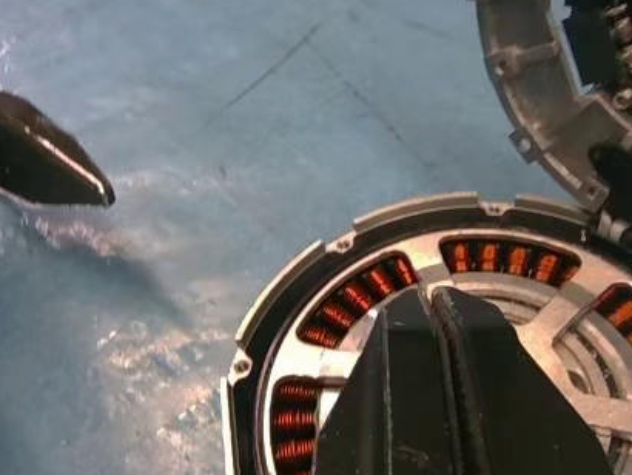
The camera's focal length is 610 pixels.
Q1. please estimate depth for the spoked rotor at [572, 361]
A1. Roughly 11.2 centimetres.

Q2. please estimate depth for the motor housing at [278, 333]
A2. Roughly 12.1 centimetres.

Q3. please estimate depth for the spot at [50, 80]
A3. Roughly 25.7 centimetres.

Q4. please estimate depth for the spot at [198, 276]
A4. Roughly 17.7 centimetres.

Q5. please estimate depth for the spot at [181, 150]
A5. Roughly 21.5 centimetres.

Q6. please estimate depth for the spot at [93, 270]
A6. Roughly 18.4 centimetres.

